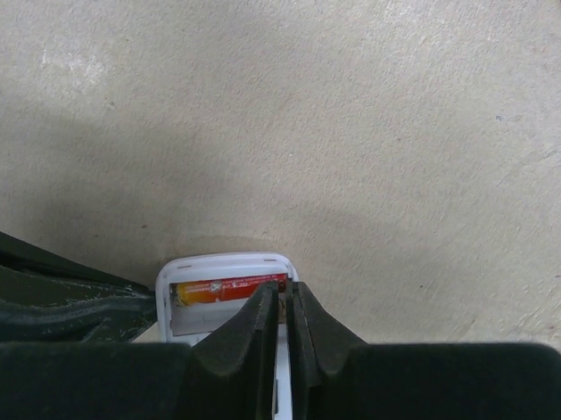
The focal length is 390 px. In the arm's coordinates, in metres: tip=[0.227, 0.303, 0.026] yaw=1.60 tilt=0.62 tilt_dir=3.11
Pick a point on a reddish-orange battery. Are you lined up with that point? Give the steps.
Reddish-orange battery: at (212, 290)
Where the gripper would land if lowered vertically: (281, 280)
Offset right in the image ≈ -0.027 m
Offset up in the image ≈ -0.001 m
Image right, in the arm's axes = (cos(yaw), sin(yaw)) = (cos(1.60), sin(1.60)) = (-0.029, 1.000)
Image up, in the arm's axes = (-sin(yaw), cos(yaw)) = (-1.000, -0.029)
Move = offset right × image right + offset up × image up = -0.027 × (-0.029, 1.000) + (-0.001) × (-1.000, -0.029) = (0.002, -0.027) m
Target = tip + move = (0.227, 0.303) + (0.002, -0.027) = (0.229, 0.276) m
Distance to move = √(0.002² + (-0.027)²) = 0.027 m
Lined up (within 0.02 m)? 0.027 ≥ 0.02, so no
